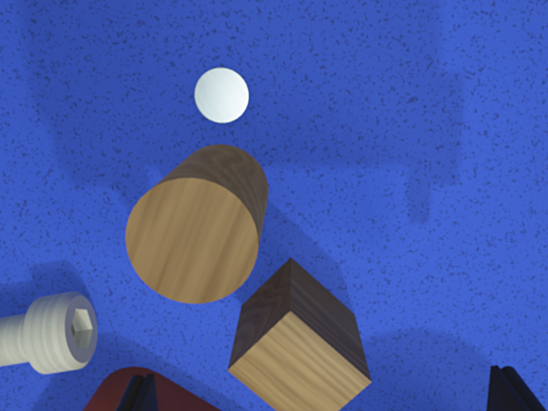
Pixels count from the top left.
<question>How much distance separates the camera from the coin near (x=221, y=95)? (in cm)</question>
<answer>19.2cm.</answer>
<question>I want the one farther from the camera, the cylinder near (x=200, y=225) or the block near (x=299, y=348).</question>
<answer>The block.</answer>
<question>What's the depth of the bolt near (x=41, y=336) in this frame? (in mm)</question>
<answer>192mm.</answer>
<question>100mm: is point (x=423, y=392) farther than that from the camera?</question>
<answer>Yep.</answer>
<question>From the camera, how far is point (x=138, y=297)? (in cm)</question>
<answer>21.9cm.</answer>
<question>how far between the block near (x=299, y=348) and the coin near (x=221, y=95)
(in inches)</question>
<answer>3.8in.</answer>
